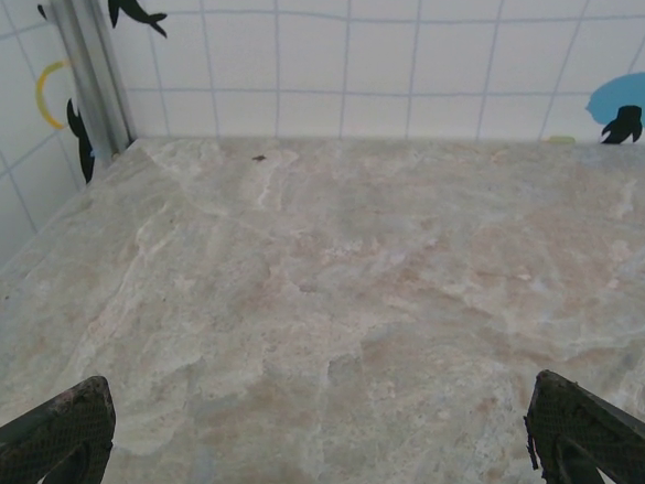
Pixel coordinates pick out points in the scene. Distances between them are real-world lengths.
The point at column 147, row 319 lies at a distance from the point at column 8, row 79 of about 265 mm.
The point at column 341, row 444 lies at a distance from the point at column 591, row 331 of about 158 mm.
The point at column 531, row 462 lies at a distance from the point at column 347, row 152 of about 316 mm.
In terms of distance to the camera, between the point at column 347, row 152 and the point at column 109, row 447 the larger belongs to the point at column 347, row 152.
